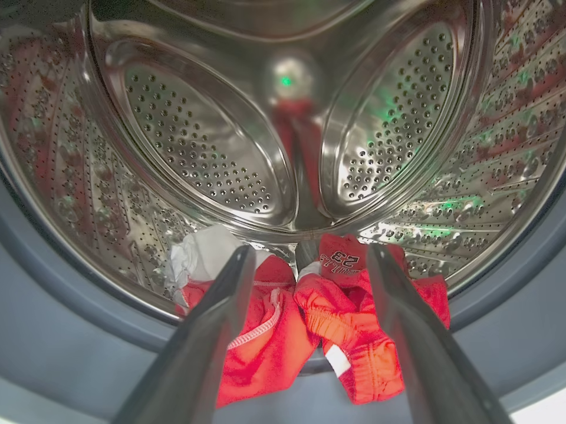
Of the spot at pixel <114, 117> and the spot at pixel <280, 398>, the one nearer the lens is the spot at pixel <280, 398>.
Measured from the camera, the closer of the spot at pixel <534, 324> and the spot at pixel <144, 80> is the spot at pixel <534, 324>.
Comparing the spot at pixel <387, 376> with the spot at pixel <114, 26>, the object at greater depth is the spot at pixel <114, 26>.
Along the camera's viewing axis, the spot at pixel <139, 31> is 30.8 cm out.
Between the spot at pixel <144, 80> and the spot at pixel <139, 31>, the distance is 5.3 cm.
